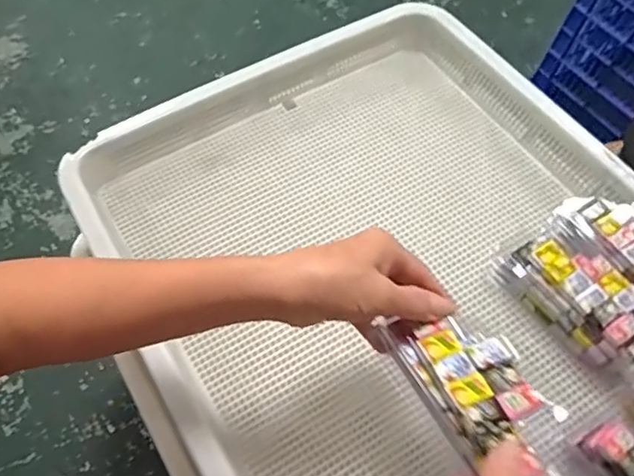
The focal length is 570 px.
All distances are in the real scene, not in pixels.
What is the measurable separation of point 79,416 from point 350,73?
0.841m

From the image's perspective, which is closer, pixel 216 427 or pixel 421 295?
pixel 421 295

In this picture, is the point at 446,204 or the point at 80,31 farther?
the point at 80,31

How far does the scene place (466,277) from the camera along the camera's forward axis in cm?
63.7

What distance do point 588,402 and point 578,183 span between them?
223mm

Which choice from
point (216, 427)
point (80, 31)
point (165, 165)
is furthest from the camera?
point (80, 31)

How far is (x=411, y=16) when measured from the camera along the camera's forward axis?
0.699m

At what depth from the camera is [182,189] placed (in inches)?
25.73

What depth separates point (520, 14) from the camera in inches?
72.94

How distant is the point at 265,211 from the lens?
26.98 inches

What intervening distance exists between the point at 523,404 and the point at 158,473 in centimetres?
86.3

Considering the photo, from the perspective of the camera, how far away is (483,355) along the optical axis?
384 mm

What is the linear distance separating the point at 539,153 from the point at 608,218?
0.121 meters

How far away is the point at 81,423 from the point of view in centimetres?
106.9

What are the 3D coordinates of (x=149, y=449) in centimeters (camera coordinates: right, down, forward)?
(-32.4, 40.7, 105.4)

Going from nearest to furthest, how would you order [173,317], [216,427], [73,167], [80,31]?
[173,317], [216,427], [73,167], [80,31]

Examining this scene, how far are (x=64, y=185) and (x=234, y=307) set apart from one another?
30.9 cm

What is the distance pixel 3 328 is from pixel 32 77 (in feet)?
4.845

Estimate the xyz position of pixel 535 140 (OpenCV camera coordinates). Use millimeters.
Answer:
(238, -106, 662)

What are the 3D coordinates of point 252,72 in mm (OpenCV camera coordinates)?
(-74, -185, 637)

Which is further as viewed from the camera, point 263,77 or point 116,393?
point 116,393

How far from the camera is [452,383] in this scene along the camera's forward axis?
372 mm

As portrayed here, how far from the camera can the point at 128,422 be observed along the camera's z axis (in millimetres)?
1078
